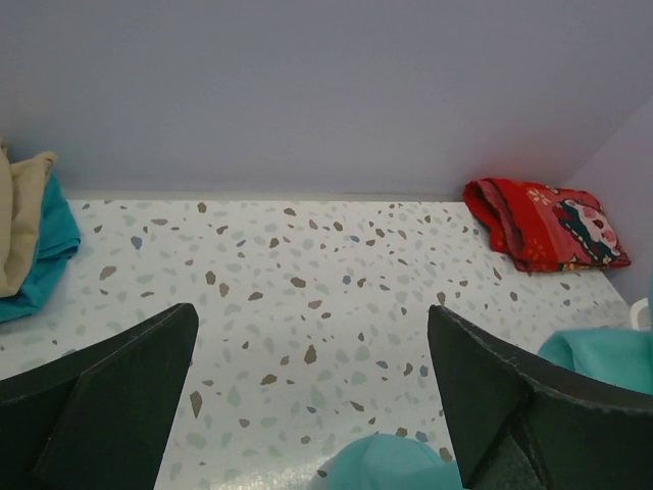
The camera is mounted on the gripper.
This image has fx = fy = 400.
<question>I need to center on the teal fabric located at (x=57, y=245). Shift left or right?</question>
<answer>left</answer>
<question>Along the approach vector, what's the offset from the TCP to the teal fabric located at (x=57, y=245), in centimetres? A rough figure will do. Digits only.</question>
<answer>22</answer>
